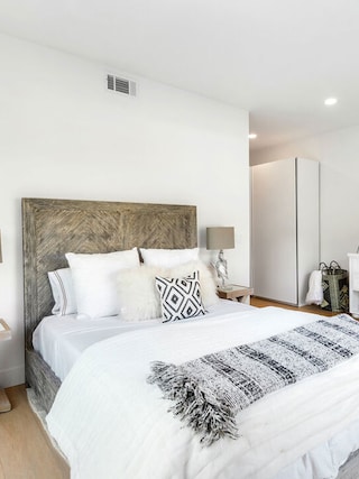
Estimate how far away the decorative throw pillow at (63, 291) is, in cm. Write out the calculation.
Edges: (59, 269), (64, 315)
Actual span ≈ 37.1 cm
Span in the image = √((64 − 59)² + (315 − 269)²) = 46 px
Focal length ≈ 340 px
Distance from the camera = focal length × actual span / span in the image = 340 × 37.1 / 46 = 274.2 cm
